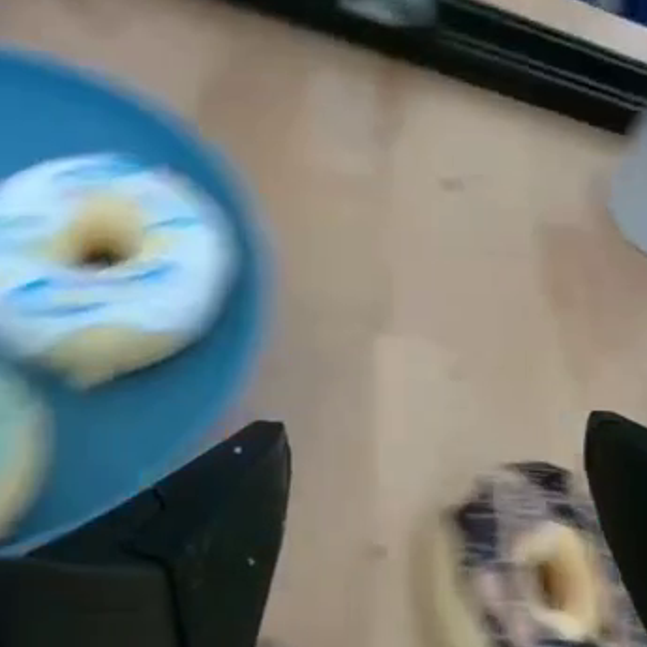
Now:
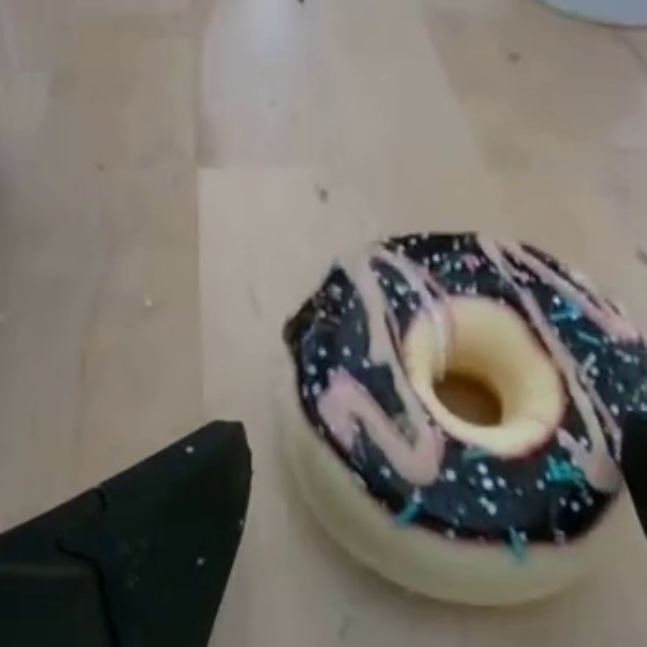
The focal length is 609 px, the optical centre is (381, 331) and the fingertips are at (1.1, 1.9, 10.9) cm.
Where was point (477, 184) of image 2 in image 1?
[555, 396]
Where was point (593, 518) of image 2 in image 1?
out of view
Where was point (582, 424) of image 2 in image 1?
[612, 632]
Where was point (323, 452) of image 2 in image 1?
[464, 615]
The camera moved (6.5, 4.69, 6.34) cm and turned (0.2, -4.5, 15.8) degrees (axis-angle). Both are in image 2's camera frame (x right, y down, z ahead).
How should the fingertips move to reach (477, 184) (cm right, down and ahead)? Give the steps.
Match in image 1: (555, 396)
Lens distortion: small
Without the rotation = (555, 396) rotated by (-0.2, 4.5, -15.8) degrees = (619, 342)
Shift in y = 342 − 184 = 158 px
Pixels from centre = 342 − 331 = 11 px
Depth = (focal length × move down − pixels from centre × move ahead) / shift = (609 × 4.69 − 11 × 6.34) / 158 = (2856.21 − 69.74) / 158 = 2786.47 / 158 = 17.6 cm
Right of the camera = (x − centre x) × depth / focal length = (477 − 381) × 17.6 / 609 = 2.8 cm
Down from the camera = (y − centre y) × depth / focal length = (184 − 331) × 17.6 / 609 = -4.2 cm
Offset = (right, down, depth) − fingertips = (2.8, -4.2, 17.6) − (1.1, 1.9, 10.9) = (1.7, -6.1, 6.7) cm
Between the fingers? no
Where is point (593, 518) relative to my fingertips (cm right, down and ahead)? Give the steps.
Match in image 1: out of view, so can't triangulate
Depth ≈ 9.4 cm
Right of the camera = (x − centre x) × depth / focal length = (593 − 381) × 9.4 / 609 = 3.3 cm
Down from the camera = (y − centre y) × depth / focal length = (518 − 331) × 9.4 / 609 = 2.9 cm
Offset = (right, down, depth) − fingertips = (3.3, 2.9, 9.4) − (1.1, 1.9, 10.9) = (2.2, 1.0, -1.5) cm
Between the fingers? maybe
